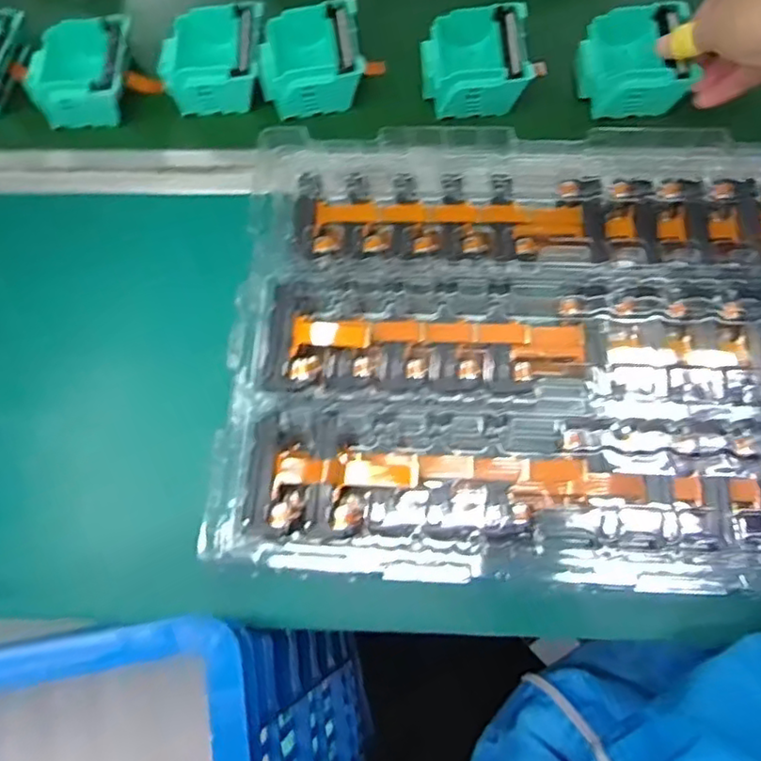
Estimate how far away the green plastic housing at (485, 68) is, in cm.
48.3
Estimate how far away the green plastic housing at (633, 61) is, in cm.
48.5
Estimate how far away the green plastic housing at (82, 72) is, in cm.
49.7
